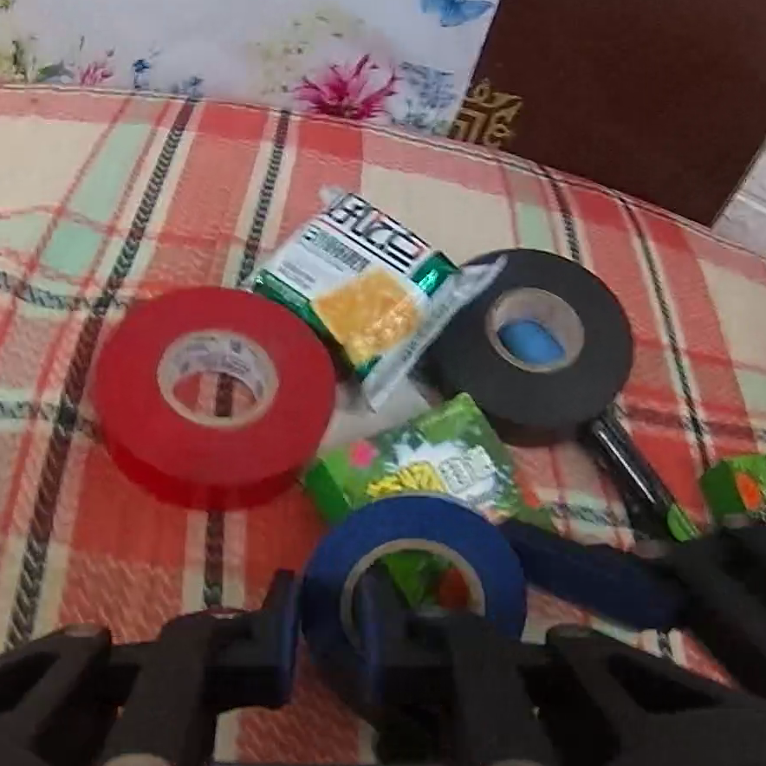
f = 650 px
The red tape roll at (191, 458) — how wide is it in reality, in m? 0.072 m
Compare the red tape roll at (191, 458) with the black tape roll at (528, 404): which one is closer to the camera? The red tape roll
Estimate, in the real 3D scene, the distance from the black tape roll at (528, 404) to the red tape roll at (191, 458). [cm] 11.3 cm
